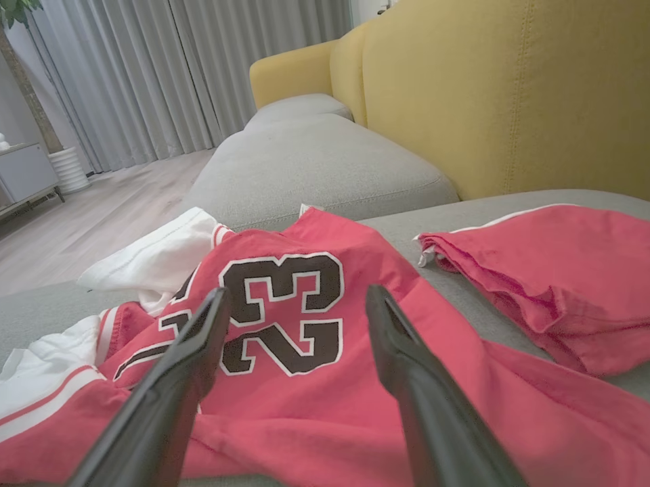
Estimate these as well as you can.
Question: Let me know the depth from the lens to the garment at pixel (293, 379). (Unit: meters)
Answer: Roughly 0.186 meters from the viewpoint.

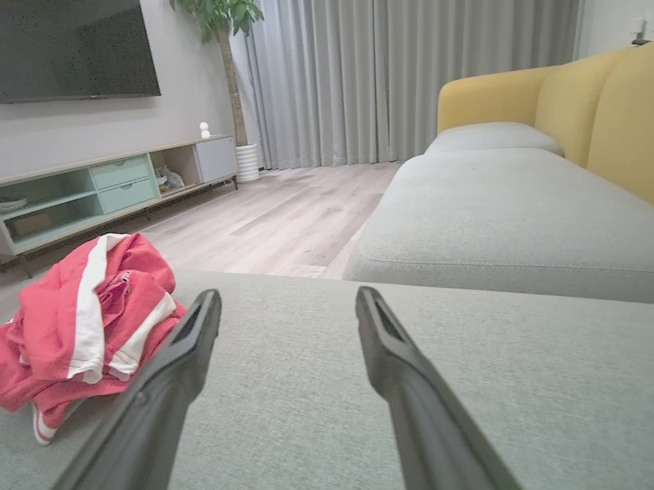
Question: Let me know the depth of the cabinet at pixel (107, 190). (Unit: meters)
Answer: Roughly 1.905 meters from the viewpoint.

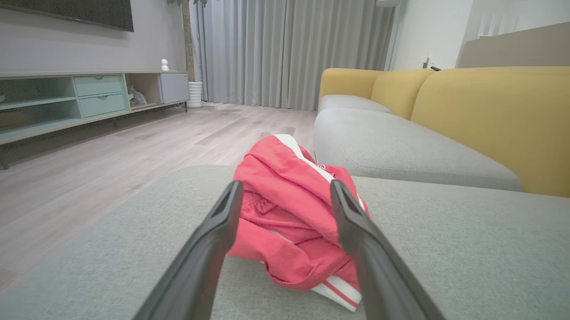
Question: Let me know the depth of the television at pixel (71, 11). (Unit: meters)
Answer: Roughly 1.496 meters from the viewpoint.

